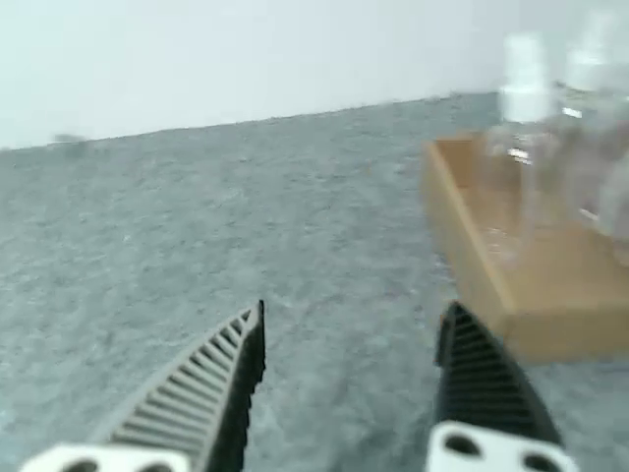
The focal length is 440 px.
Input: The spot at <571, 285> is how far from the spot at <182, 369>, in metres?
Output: 0.255 metres
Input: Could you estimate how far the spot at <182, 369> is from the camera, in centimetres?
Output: 9.7 centimetres
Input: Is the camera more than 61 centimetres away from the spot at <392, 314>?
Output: No
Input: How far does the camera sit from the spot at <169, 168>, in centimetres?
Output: 37.0 centimetres
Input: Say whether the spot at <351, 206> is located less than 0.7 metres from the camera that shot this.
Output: Yes
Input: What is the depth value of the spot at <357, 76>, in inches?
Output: 17.0 inches
